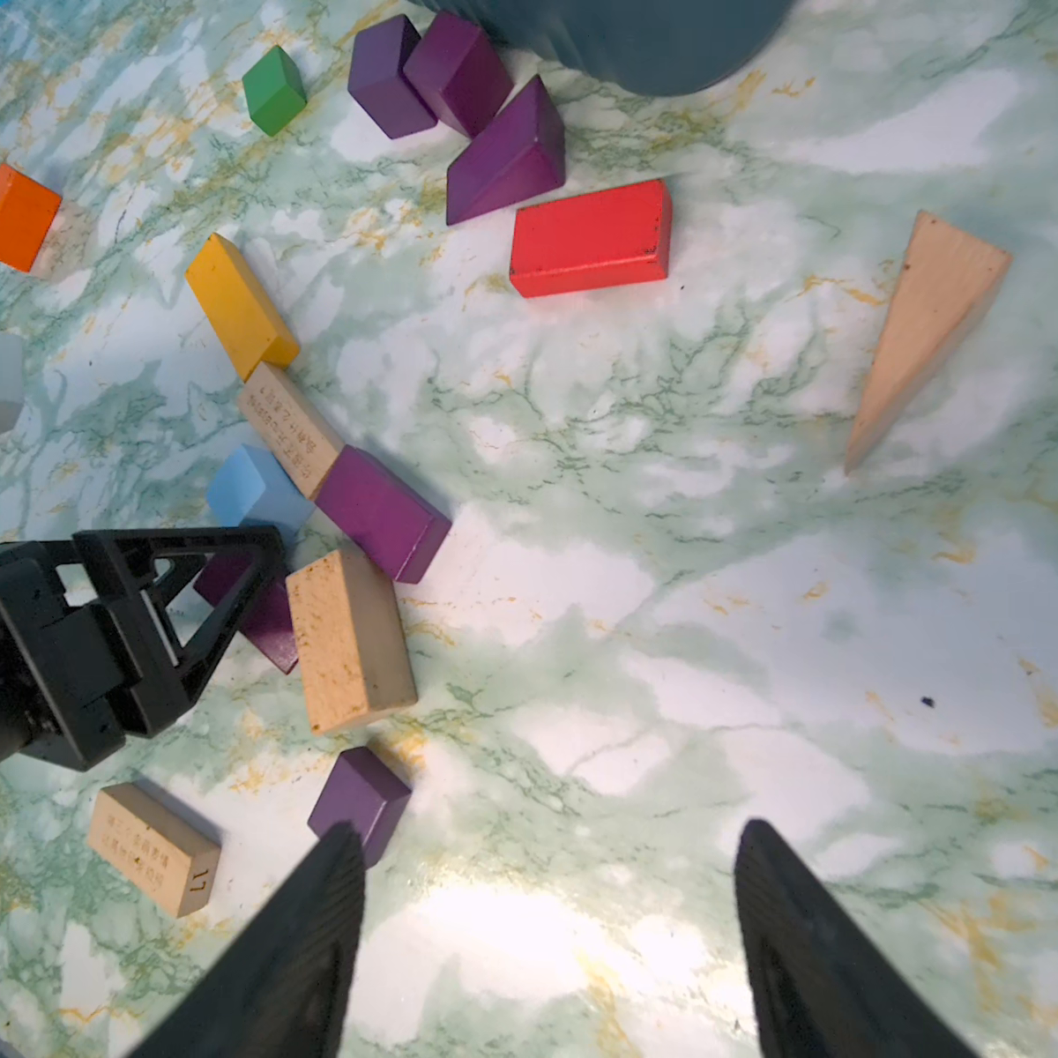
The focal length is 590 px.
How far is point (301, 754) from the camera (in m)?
0.25
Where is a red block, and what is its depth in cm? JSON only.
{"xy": [590, 240], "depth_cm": 21.9}
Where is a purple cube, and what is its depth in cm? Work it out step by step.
Pixel: (361, 795)
Opposite edges: (324, 785), (399, 821)
Size in pixels = sqrt((399 - 324)**2 + (821 - 785)**2) = 83 px
True size ~ 3.2 cm
Depth = focal length * true size / size in pixels = 590 * 3.2 / 83 = 22.7 cm
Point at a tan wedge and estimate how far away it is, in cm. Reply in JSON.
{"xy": [925, 319], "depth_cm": 15.5}
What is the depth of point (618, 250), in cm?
21.3
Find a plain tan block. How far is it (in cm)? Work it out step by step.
Pixel: (352, 641)
Opposite edges: (331, 551), (366, 723)
Size in pixels = sqrt((366 - 331)**2 + (723 - 551)**2) = 176 px
True size ~ 6.1 cm
Depth = focal length * true size / size in pixels = 590 * 6.1 / 176 = 20.4 cm
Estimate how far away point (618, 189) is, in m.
0.22
